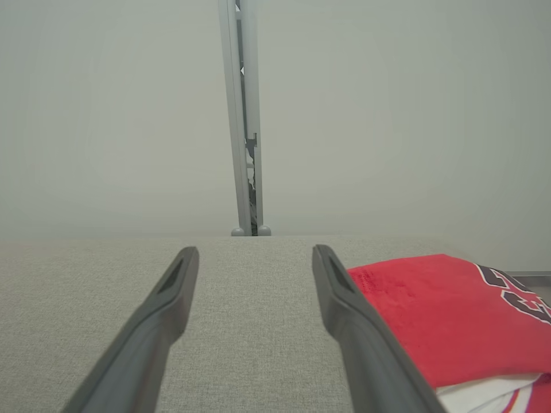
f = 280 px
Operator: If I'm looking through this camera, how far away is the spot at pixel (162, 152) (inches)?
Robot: 29.4 in.
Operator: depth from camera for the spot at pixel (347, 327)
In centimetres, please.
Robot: It's roughly 7.7 cm from the lens.
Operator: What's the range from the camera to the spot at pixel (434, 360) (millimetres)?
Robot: Somewhere near 243 mm.
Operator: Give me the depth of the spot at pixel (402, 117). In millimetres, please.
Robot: Close to 736 mm.
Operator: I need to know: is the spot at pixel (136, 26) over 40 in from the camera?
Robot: no
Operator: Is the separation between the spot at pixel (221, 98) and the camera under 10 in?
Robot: no
